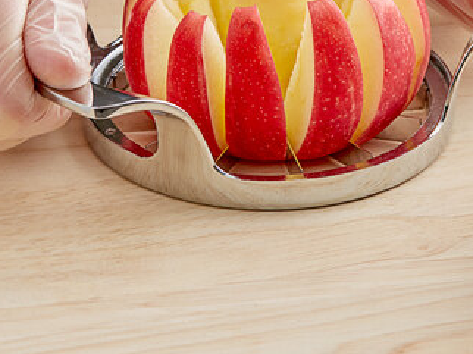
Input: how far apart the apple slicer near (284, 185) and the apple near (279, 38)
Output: approximately 4.3 centimeters
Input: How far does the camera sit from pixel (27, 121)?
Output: approximately 53.0 centimeters
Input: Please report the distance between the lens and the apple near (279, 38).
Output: approximately 53.5 centimeters
